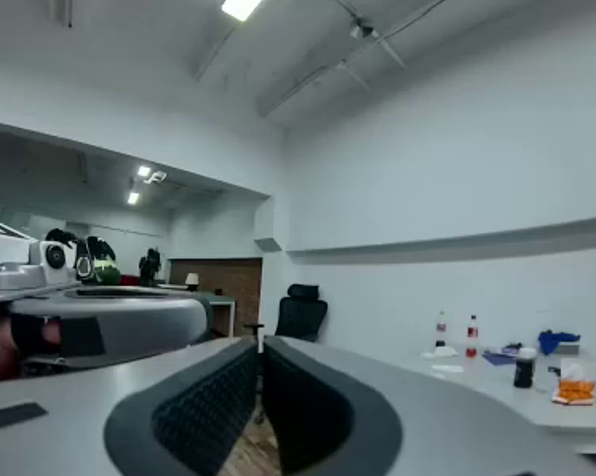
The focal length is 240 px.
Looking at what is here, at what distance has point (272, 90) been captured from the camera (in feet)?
8.837

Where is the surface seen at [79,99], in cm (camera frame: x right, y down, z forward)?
(-194.5, -126.5, 146.7)

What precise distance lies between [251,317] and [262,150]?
239.0 cm

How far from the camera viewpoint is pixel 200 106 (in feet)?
7.636

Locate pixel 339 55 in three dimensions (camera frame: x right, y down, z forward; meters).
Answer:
(0.458, -1.739, 2.012)

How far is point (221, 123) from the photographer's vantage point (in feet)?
8.189

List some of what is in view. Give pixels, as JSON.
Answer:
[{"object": "table", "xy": [576, 417]}]

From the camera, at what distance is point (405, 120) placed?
1.926m

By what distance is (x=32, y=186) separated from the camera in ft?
11.501

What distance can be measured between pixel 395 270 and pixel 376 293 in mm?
267

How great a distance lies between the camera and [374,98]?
7.071 ft

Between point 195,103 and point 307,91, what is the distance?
4.112 ft

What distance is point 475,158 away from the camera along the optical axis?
1507mm

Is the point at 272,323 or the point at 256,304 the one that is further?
the point at 256,304

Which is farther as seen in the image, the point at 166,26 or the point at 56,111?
the point at 166,26

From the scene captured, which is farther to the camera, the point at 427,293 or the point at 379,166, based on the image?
the point at 379,166

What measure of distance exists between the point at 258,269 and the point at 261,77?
2.616 m

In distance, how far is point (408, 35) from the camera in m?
1.644
